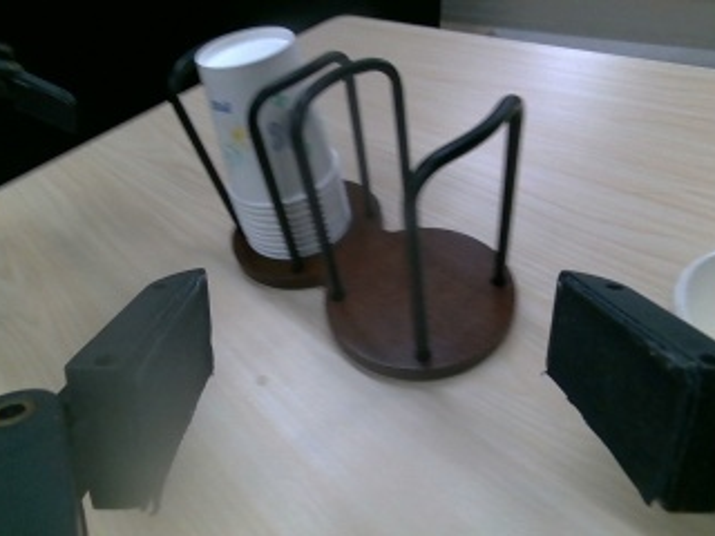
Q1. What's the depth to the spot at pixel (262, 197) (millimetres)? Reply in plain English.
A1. Measured from the camera, the spot at pixel (262, 197) is 280 mm away.

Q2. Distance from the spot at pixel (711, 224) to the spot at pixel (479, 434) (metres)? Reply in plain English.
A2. The Euclidean distance from the spot at pixel (479, 434) to the spot at pixel (711, 224) measures 0.197 m.

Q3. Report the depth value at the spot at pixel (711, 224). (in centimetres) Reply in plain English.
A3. The spot at pixel (711, 224) lies at roughly 29.4 cm from the camera.

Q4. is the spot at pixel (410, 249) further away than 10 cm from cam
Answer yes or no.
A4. yes

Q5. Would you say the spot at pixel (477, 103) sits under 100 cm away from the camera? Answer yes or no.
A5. yes

